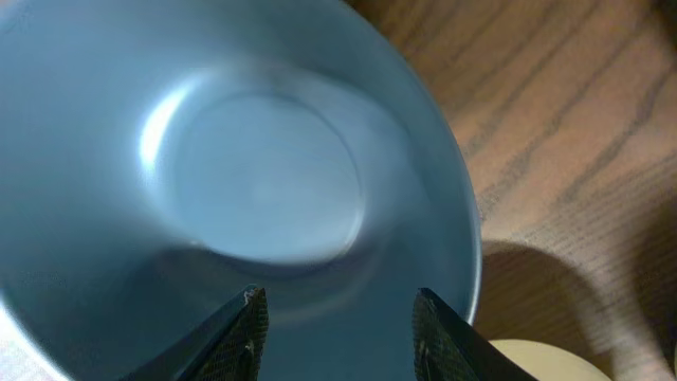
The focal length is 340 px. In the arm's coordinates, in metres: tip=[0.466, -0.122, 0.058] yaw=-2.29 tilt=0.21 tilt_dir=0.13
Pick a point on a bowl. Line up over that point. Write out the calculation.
Bowl: pixel (231, 158)
Where the gripper would land: (357, 229)
Error right in the picture ≈ -0.057 m
Error up in the picture ≈ 0.031 m
Picture right, in the arm's axes = (cos(yaw), sin(yaw)) = (cos(-2.29), sin(-2.29)) = (-0.659, -0.752)
Picture up, in the arm's axes = (-sin(yaw), cos(yaw)) = (0.752, -0.659)
Move = error right × picture right + error up × picture up = -0.057 × (-0.659, -0.752) + 0.031 × (0.752, -0.659) = (0.061, 0.022) m
Target = tip + move = (0.466, -0.122) + (0.061, 0.022) = (0.527, -0.100) m
Distance to move = √(0.061² + 0.022²) = 0.065 m
Lined up to begin with (within 0.02 m)? 0.065 ≥ 0.02, so no
